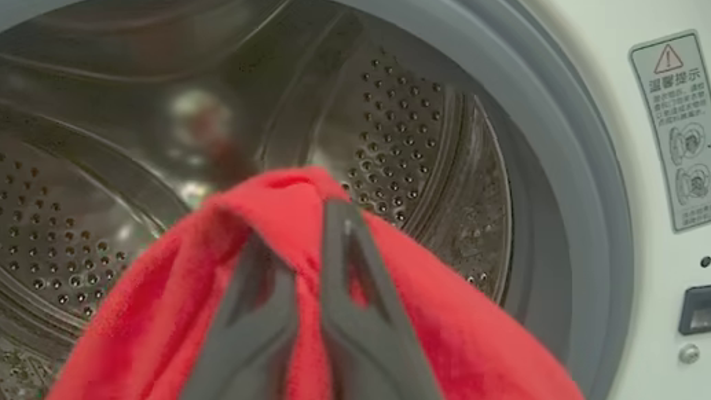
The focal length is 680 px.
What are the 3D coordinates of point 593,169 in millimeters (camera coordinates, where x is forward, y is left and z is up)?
(252, -87, 11)

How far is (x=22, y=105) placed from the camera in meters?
0.493

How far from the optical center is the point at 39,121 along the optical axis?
0.504m

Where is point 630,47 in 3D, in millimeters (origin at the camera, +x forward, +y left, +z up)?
(235, -96, 53)

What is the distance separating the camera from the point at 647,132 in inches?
9.96

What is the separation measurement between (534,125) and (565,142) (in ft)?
0.046

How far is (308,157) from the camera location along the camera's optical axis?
0.560 m

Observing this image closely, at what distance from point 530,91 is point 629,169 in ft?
0.191

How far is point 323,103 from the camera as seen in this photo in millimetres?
537

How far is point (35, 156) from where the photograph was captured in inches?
20.16

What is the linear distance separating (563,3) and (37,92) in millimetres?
416

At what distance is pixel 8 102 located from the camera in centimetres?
48.8

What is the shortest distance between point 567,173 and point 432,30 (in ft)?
0.255

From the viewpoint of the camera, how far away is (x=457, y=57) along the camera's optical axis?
0.218m

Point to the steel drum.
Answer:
(33, 223)
